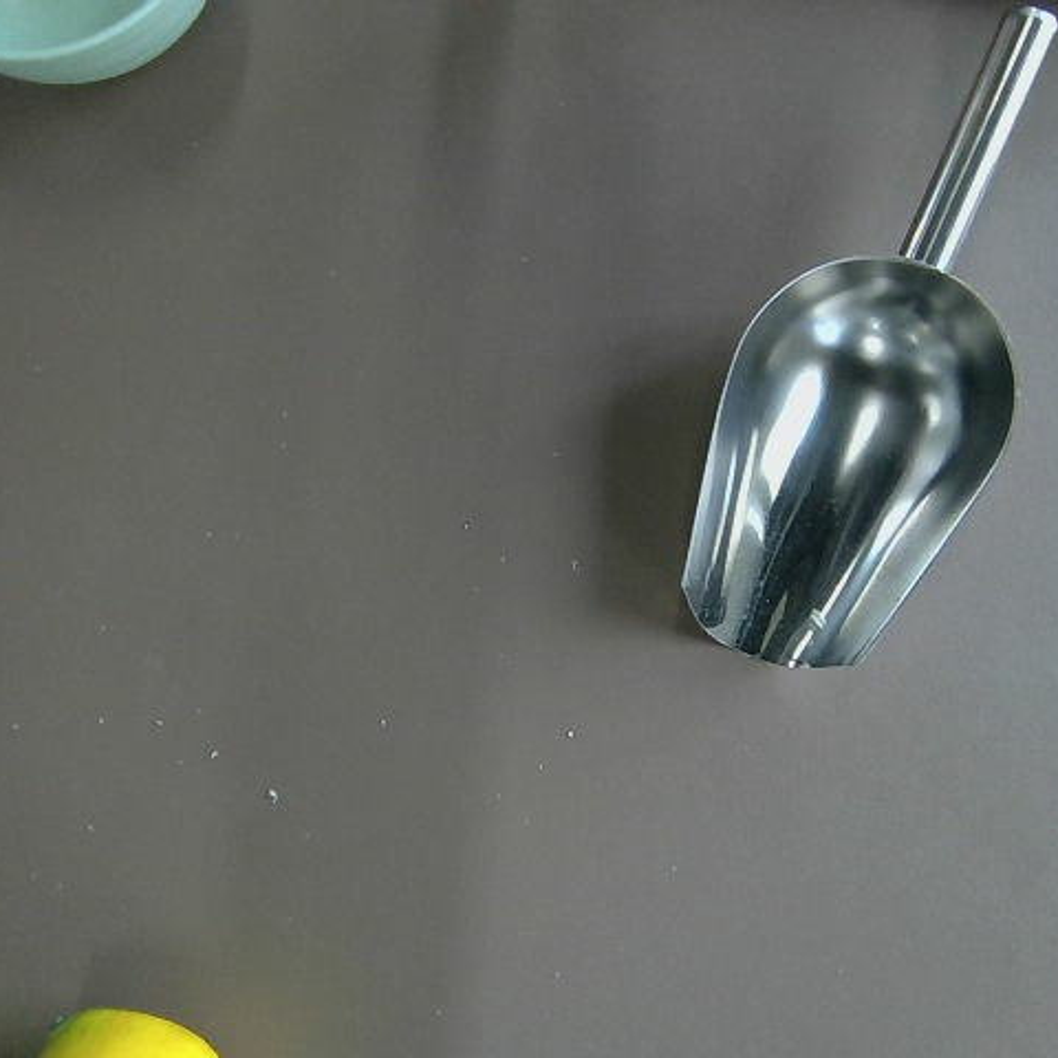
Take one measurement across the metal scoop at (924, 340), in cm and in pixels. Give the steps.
True span ≈ 8.2 cm
Edge pixels: (778, 292), (1012, 370)
Apparent span = √((1012 − 778)² + (370 − 292)²) = 247 px
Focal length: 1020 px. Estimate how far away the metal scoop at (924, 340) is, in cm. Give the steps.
Depth = focal length × true span ÷ apparent span = 1020 × 8.2 ÷ 247 = 33.9 cm
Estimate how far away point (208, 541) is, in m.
0.390
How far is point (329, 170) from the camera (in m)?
0.401
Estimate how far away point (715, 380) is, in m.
0.389
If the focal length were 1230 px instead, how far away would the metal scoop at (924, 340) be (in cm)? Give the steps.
Depth = focal length × true span ÷ apparent span = 1230 × 8.2 ÷ 247 = 40.8 cm
